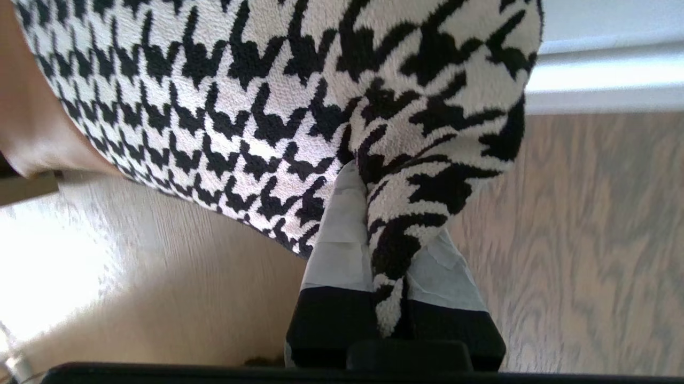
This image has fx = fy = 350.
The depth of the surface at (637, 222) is 28.2 centimetres.
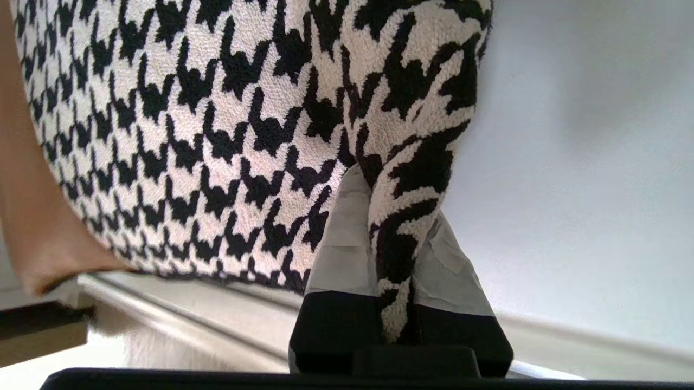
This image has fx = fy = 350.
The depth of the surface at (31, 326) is 57.7 centimetres.
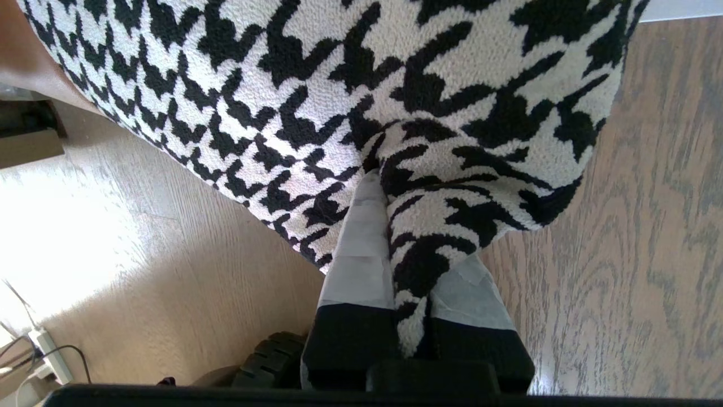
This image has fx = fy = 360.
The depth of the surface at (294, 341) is 45.1 centimetres.
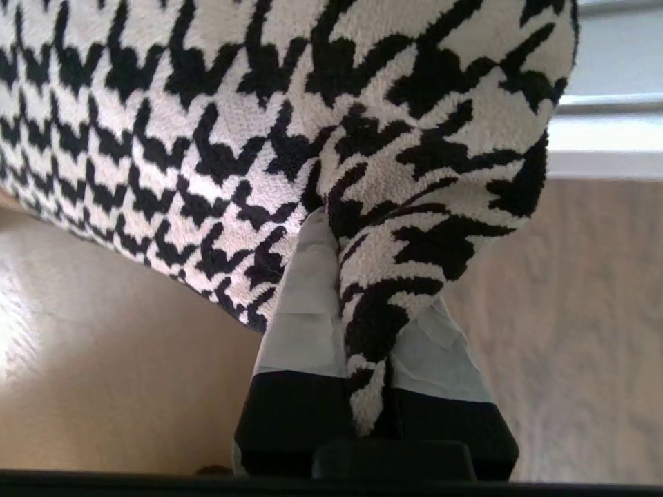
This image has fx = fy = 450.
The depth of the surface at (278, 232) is 15.6 centimetres.
